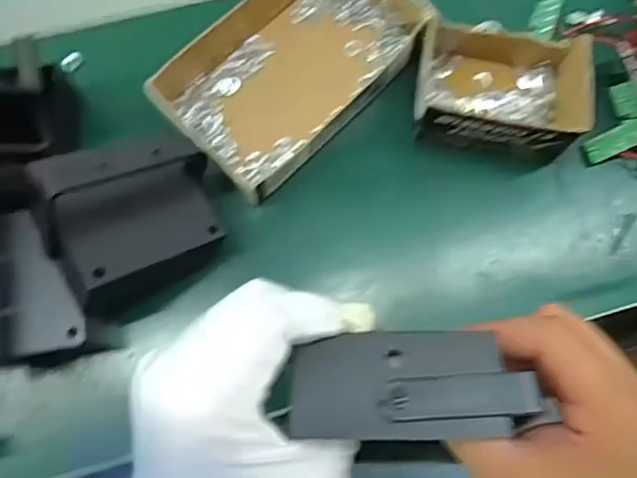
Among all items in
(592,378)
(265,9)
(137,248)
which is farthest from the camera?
(265,9)

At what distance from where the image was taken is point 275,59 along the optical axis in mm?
401

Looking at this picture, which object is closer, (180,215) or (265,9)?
(180,215)

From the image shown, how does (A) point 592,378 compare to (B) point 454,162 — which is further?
(B) point 454,162

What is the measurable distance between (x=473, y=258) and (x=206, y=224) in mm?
175

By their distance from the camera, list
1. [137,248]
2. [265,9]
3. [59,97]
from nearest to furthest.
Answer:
1. [137,248]
2. [59,97]
3. [265,9]

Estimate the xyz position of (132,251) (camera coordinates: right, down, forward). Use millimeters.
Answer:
(-101, 7, 305)

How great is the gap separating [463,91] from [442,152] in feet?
0.169

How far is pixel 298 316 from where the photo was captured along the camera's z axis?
21.4 cm

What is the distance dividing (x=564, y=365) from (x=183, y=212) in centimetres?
21.7

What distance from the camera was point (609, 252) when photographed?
0.367 meters

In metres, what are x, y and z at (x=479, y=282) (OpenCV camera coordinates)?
(0.105, 0.028, 0.363)

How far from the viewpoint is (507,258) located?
0.366 metres

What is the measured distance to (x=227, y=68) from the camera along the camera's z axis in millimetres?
393

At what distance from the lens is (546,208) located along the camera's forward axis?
37.3cm

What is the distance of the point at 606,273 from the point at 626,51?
0.508 feet

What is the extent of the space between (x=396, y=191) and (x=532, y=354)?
0.553ft

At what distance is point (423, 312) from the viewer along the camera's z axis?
1.188 feet

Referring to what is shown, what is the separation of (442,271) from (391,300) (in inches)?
1.55

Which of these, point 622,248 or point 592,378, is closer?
point 592,378

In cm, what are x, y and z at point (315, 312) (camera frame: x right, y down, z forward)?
(-0.1, 2.8, 21.8)

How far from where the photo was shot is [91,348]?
0.347 meters

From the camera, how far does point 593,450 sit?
0.721ft
